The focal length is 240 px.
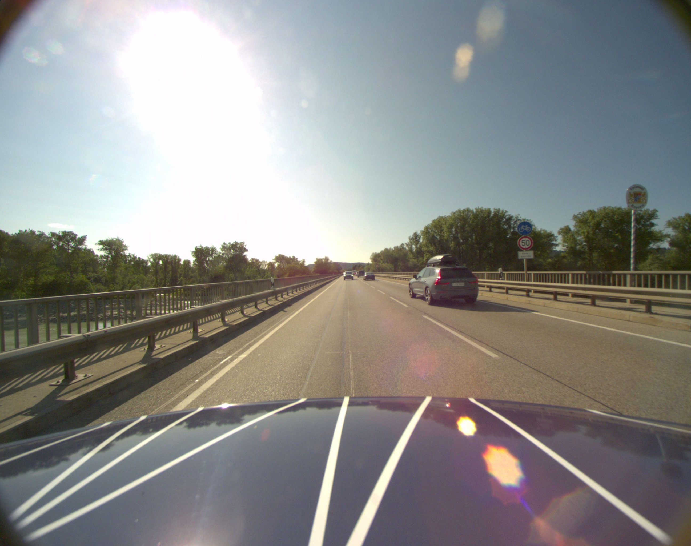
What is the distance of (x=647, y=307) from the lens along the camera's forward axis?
6.06 meters

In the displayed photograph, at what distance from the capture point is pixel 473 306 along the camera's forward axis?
379 inches

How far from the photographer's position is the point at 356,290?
20190 mm

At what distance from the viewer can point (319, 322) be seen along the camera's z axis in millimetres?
8074

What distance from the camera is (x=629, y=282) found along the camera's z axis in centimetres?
735

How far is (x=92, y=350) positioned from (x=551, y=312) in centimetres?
1099

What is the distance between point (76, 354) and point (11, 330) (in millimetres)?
1655

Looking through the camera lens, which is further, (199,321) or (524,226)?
(524,226)

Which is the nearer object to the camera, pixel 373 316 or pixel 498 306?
pixel 373 316

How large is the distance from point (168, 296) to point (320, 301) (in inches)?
321

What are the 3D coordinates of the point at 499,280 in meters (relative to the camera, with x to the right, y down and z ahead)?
(8.62, 0.28, 13.74)

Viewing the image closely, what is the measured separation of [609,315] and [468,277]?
12.3 feet

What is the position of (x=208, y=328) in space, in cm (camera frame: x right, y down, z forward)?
(-396, 150, 696)

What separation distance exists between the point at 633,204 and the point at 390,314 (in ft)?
26.2

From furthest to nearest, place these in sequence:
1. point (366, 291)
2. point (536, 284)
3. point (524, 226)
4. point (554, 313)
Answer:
point (366, 291) → point (536, 284) → point (524, 226) → point (554, 313)

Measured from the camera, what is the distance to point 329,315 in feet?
30.7

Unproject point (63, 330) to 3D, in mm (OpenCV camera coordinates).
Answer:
(-4853, 936, 4159)

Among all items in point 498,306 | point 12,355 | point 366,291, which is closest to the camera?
point 12,355

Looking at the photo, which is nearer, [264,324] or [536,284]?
[264,324]

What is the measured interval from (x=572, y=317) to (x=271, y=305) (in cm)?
1123

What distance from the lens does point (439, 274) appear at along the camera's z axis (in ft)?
30.8

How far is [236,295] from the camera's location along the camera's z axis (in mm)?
10607

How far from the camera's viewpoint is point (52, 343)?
4006mm
